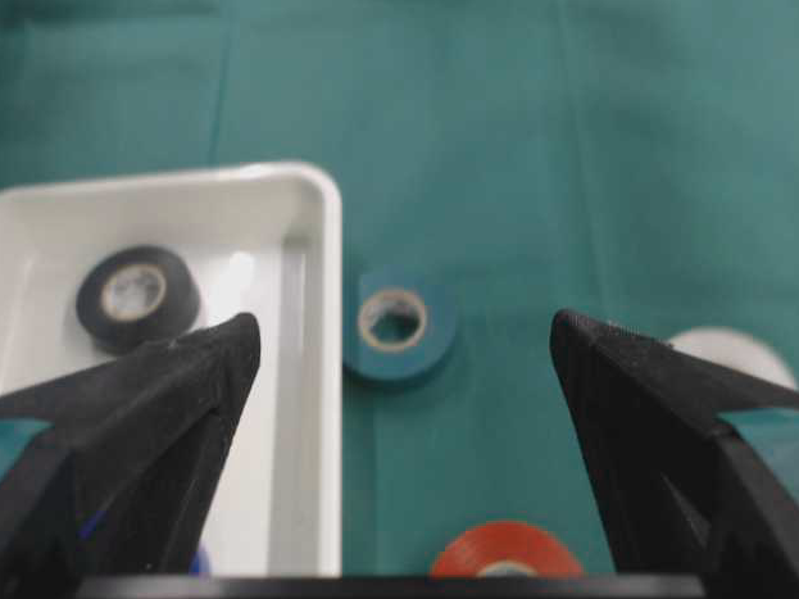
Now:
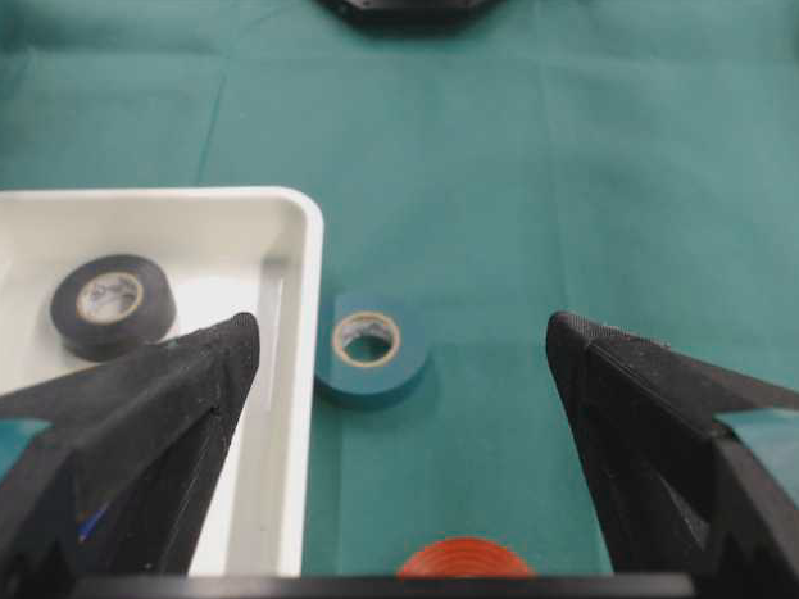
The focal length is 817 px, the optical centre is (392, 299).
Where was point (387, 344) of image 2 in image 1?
[414, 323]
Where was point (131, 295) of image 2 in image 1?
[155, 287]
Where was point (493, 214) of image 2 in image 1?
[515, 174]
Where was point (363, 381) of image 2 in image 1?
[392, 364]
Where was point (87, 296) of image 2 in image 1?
[112, 292]
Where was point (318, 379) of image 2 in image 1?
[346, 364]
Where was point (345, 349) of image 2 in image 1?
[372, 330]
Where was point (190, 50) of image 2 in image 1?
[192, 13]
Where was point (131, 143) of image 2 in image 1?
[140, 120]
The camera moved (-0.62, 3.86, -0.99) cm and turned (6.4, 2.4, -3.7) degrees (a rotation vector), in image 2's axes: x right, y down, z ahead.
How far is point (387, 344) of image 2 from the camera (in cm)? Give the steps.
Same point in image 1: (414, 323)
Lens distortion: small
With the camera's turn undone = (414, 323) rotated by (-6.4, -2.4, 3.7) degrees = (375, 415)
Parallax in y = 415 - 344 = 71 px
Pixels from centre = 415 - 299 = 116 px
Depth = (focal length * move down - pixels from centre * move ahead) / parallax = (817 * 3.86 - 116 * (-0.99)) / 71 = (3153.62 - (-114.84)) / 71 = 3268.46 / 71 = 46.0 cm
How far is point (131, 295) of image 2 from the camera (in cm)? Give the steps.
Same point in image 1: (155, 287)
Lens distortion: small
With the camera's turn undone = (155, 287) rotated by (-6.4, -2.4, 3.7) degrees = (115, 362)
Parallax in y = 362 - 295 = 67 px
Pixels from centre = 362 - 299 = 63 px
Depth = (focal length * move down - pixels from centre * move ahead) / parallax = (817 * 3.86 - 63 * (-0.99)) / 67 = (3153.62 - (-62.37)) / 67 = 3215.99 / 67 = 48.0 cm
